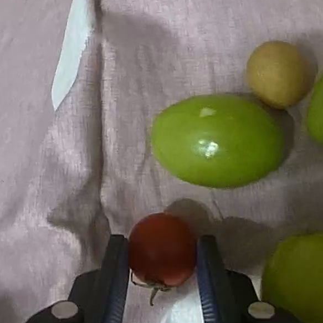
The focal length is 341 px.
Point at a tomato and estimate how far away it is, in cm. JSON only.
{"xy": [164, 251], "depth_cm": 11.9}
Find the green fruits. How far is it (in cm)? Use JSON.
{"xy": [220, 140], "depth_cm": 11.1}
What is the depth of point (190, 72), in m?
0.15
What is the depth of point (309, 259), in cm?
9.4
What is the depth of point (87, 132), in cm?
14.0
